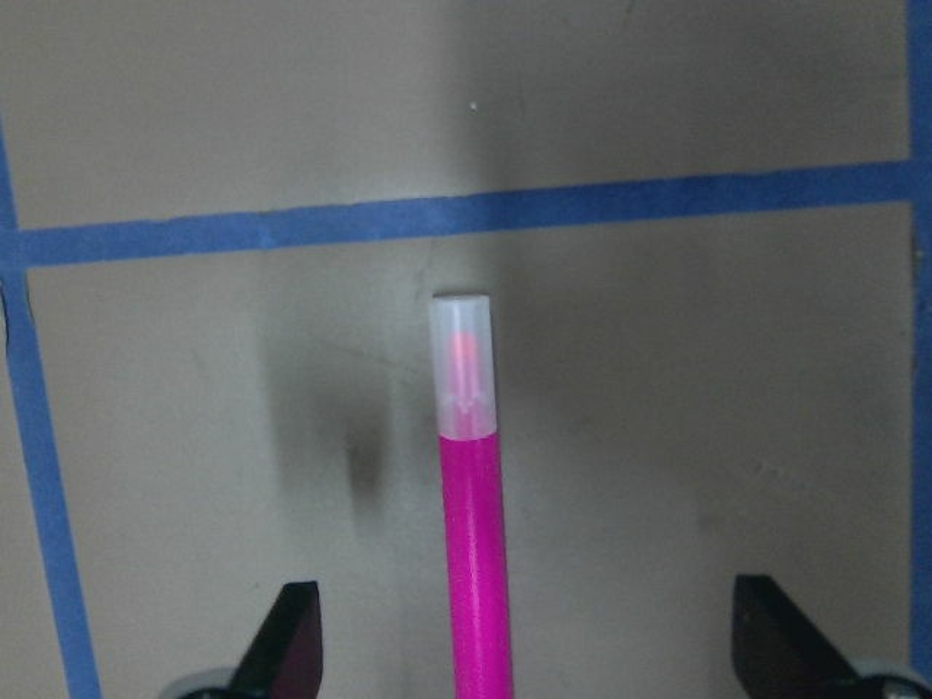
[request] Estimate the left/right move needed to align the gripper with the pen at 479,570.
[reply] Left by 0.4 in.
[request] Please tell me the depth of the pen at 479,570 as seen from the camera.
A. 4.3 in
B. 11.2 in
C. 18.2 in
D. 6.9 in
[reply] D.
